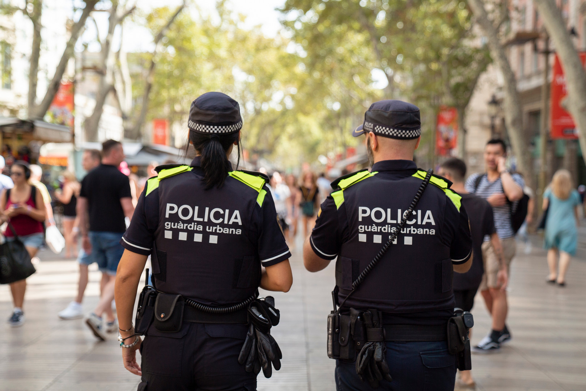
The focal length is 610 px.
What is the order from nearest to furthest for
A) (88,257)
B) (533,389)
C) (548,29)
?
(533,389)
(88,257)
(548,29)

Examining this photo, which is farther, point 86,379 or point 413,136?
point 86,379

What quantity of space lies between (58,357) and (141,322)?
3581mm

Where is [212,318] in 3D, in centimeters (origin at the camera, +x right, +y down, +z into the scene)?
(-33, 50, 249)

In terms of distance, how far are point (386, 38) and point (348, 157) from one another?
2943 centimetres

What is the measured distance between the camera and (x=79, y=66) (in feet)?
67.4

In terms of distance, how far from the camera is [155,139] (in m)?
34.3

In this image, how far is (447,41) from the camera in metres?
20.8

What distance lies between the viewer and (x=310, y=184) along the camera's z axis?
15625 millimetres

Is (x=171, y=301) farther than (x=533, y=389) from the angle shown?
No

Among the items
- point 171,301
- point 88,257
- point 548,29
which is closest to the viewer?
point 171,301

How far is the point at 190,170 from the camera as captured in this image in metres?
2.62

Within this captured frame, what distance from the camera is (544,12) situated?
36.6ft

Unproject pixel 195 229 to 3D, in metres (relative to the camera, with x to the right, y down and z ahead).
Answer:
(-0.40, 0.14, 2.51)

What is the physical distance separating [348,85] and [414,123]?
3656cm

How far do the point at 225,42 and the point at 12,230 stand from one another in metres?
29.4

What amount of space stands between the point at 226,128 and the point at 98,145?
1659cm

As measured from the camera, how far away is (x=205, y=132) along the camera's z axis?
260cm

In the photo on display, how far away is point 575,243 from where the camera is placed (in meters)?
9.82

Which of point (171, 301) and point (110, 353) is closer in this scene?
point (171, 301)

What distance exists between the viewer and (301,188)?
15.7 metres

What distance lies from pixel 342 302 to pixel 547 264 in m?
11.2

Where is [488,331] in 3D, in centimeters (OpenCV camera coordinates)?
(220, 153, 681)
